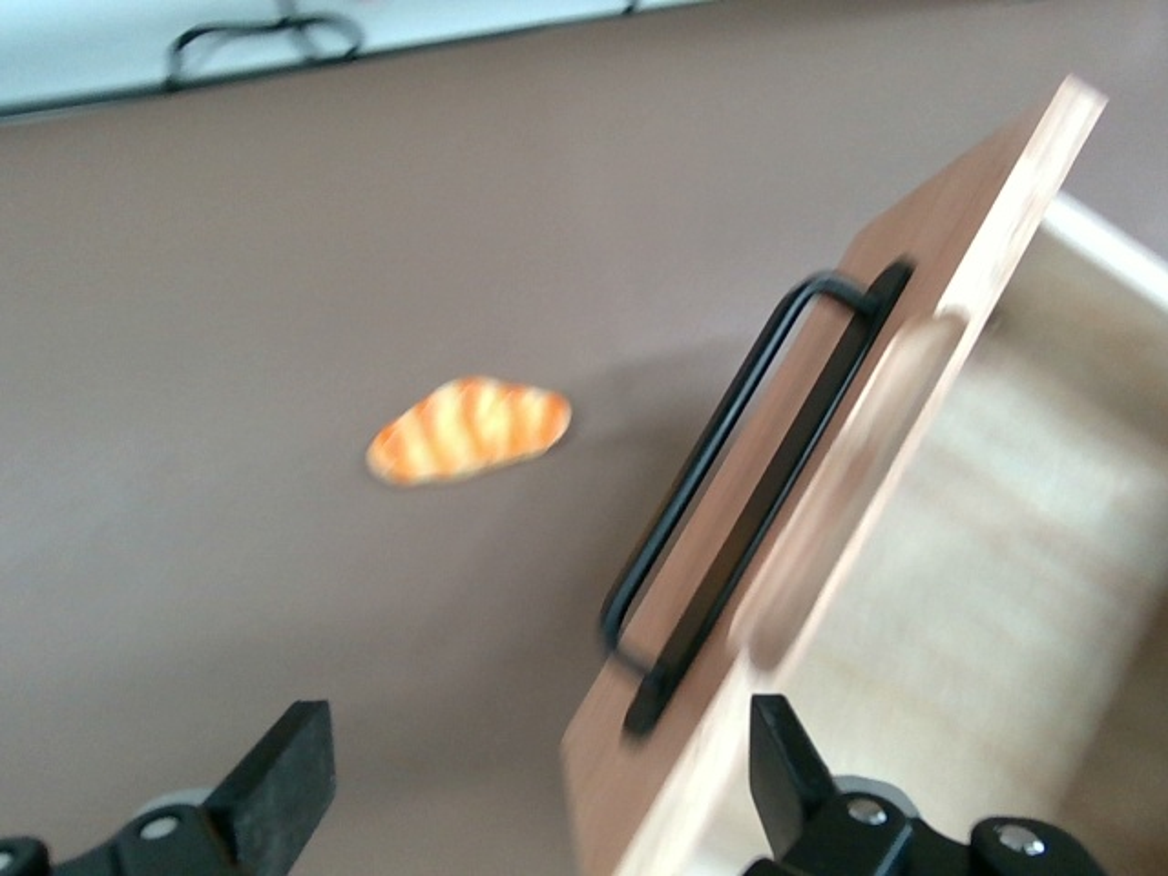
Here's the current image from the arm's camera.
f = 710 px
Check the length of the small orange bread roll @ (469, 431). Probably 139 millimeters.
How about the small orange bread roll @ (469, 431), does it exceed 33 millimeters across? yes
Give the 3D distance separating the small orange bread roll @ (469, 431) and the handle @ (710, 442). Roughly 254 millimeters.
Which is more close to camera, the handle @ (710, 442) or the small orange bread roll @ (469, 431)? The handle is closer to the camera.
